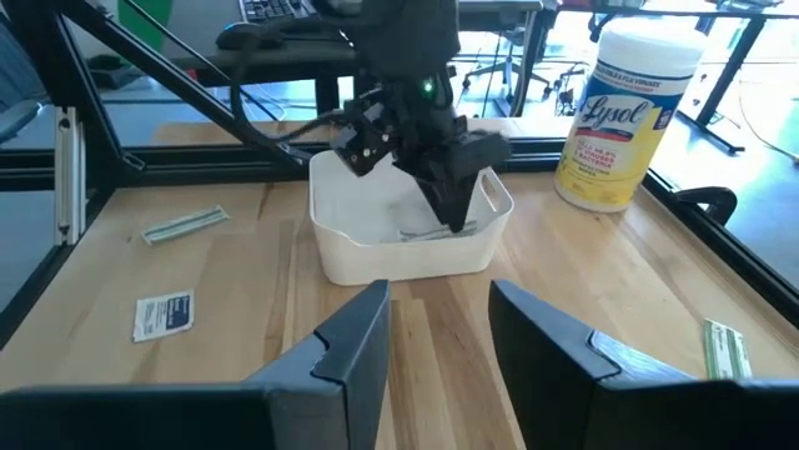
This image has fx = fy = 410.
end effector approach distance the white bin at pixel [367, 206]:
383 millimetres
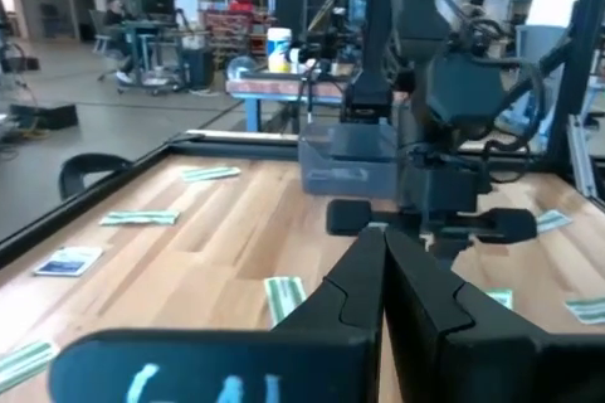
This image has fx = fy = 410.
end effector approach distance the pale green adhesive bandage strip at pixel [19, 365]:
141 millimetres
